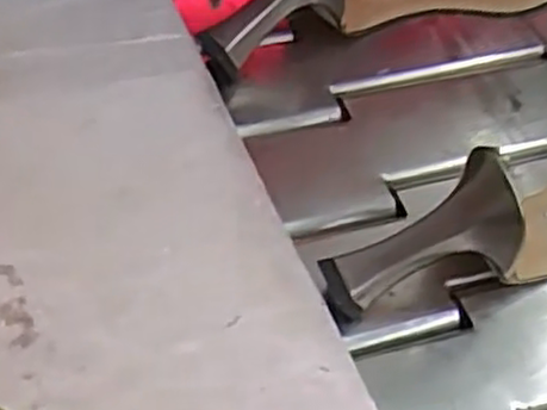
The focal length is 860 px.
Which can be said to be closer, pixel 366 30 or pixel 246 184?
pixel 246 184

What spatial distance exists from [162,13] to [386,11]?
0.484 ft

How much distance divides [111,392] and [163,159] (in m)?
0.097

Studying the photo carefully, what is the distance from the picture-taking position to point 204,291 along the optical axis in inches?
11.66

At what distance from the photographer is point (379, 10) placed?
0.482m

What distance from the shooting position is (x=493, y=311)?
36.5 cm

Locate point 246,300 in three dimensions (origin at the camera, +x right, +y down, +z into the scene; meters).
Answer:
(-0.009, 0.033, 0.296)

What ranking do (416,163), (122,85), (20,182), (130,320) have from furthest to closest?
(416,163)
(122,85)
(20,182)
(130,320)

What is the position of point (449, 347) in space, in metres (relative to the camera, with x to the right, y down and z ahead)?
(0.073, 0.059, 0.354)

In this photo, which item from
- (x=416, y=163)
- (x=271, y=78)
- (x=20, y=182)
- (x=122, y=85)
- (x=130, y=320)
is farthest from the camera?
(x=271, y=78)

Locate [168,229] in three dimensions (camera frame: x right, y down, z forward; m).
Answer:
(-0.038, 0.009, 0.310)

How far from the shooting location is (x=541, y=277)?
1.225 feet

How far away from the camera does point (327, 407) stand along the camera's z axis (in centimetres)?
27.2

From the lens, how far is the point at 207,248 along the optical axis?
12.08 inches

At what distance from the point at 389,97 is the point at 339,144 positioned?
0.047 metres

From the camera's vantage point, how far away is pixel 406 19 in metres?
0.485

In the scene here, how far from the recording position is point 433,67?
0.467 meters

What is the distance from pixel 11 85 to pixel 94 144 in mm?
48

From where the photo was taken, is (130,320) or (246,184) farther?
(246,184)

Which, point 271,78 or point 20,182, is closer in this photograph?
point 20,182

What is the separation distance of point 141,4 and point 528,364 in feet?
0.749

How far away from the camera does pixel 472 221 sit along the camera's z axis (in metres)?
0.334
